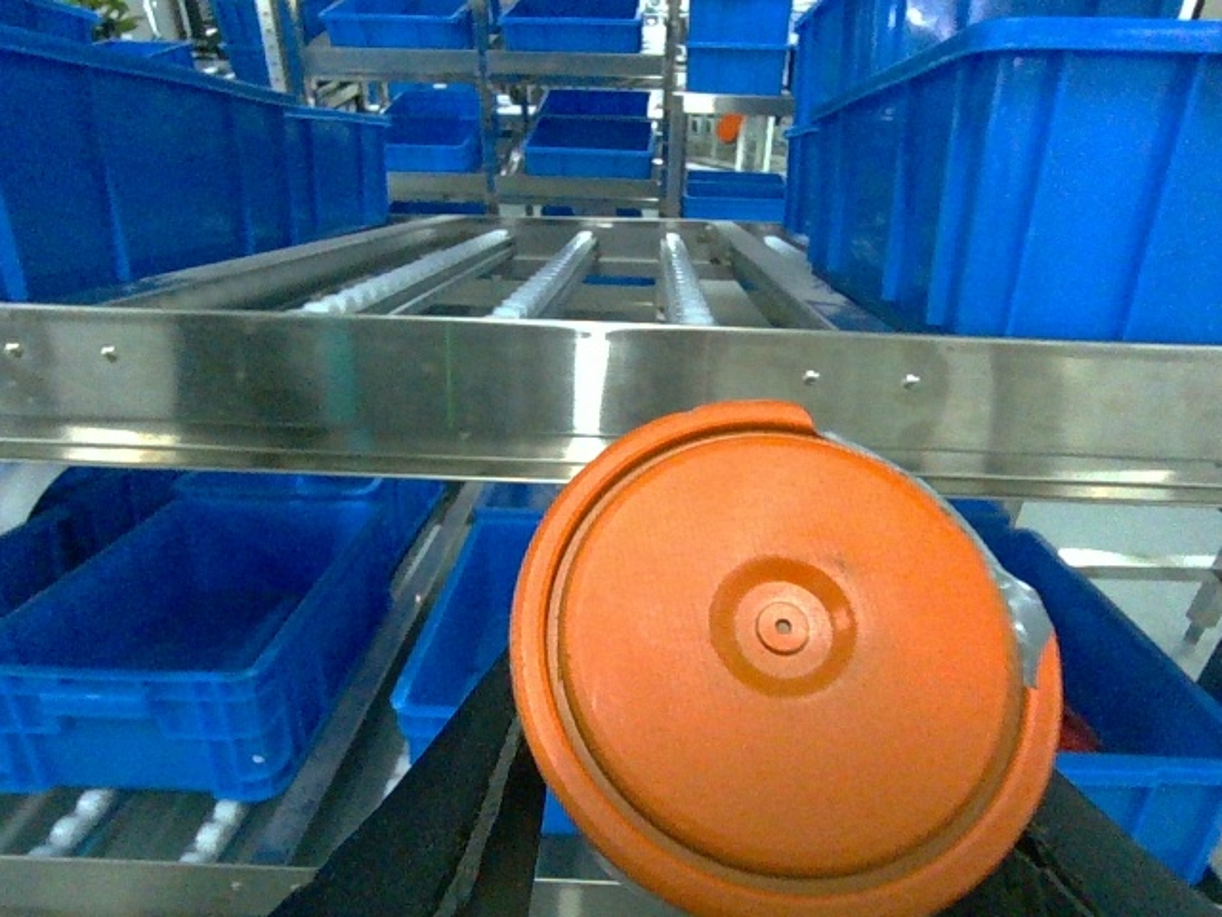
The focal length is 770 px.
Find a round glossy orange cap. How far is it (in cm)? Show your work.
Location: (778, 707)
Endpoints: (574, 481), (974, 881)
Size in pixels = sqrt((974 - 574)^2 + (881 - 481)^2) = 566 px
Actual size: about 4.7 cm
Distance from the camera = focal length * actual size / size in pixels = 770 * 4.7 / 566 = 6.4 cm
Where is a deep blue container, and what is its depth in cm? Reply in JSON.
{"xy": [1016, 186], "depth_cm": 40.3}
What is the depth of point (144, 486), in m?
1.272
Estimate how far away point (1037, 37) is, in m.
0.370
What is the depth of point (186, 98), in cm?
64.0
